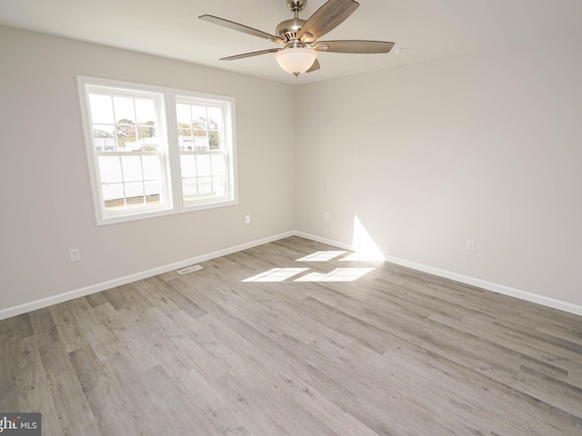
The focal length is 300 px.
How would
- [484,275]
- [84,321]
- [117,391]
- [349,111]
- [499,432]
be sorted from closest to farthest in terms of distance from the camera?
1. [499,432]
2. [117,391]
3. [84,321]
4. [484,275]
5. [349,111]

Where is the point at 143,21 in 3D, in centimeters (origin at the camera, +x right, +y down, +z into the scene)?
(-114, -153, 234)

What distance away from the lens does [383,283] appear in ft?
11.1

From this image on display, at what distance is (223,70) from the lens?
3.85 m

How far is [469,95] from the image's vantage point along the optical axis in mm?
3037

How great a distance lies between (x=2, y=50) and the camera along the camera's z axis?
8.11 ft

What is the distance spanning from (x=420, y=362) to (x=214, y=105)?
371 centimetres

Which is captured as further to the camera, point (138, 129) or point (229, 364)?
point (138, 129)

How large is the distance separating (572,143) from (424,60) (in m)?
1.63

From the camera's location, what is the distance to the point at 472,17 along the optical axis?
7.08 feet

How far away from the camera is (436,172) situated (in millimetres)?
3406

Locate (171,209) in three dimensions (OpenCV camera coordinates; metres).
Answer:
(-1.47, -0.10, 3.69)

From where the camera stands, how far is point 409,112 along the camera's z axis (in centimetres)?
352

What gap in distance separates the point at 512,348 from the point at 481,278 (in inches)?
43.7

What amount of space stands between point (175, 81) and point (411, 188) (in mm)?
3092

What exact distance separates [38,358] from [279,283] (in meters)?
2.12

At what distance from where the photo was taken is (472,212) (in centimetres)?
321

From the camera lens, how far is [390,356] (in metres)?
2.20

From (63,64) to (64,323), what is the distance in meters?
2.33

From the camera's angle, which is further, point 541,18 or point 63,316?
point 63,316

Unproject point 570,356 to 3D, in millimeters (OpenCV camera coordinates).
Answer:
(2097, 1043, 2176)

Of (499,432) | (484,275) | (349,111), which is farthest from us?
(349,111)

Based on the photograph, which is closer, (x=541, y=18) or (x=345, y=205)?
(x=541, y=18)
